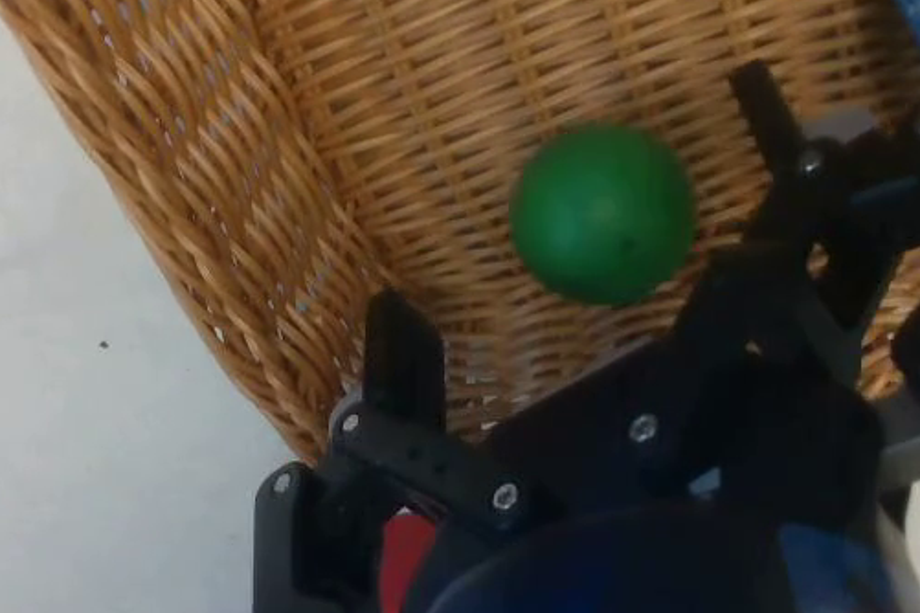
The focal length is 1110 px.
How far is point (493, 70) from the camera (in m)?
0.28
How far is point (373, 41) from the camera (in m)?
0.28
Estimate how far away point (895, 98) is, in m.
0.27
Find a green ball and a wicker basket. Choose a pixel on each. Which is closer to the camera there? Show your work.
Green ball: pixel (605, 210), depth ≈ 25.6 cm
Wicker basket: pixel (311, 90), depth ≈ 28.8 cm
Compare the depths: 25.6 < 28.8
Closer to the camera: green ball
